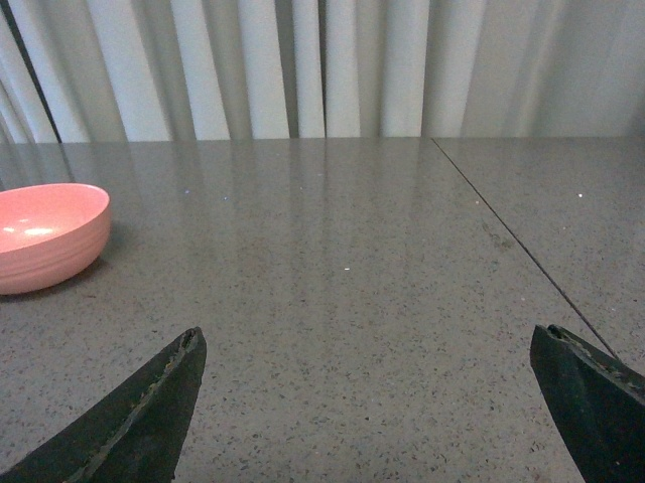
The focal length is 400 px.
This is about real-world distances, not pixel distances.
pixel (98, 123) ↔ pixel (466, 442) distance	0.79 metres
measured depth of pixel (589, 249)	0.38 metres
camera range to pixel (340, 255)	0.37 metres
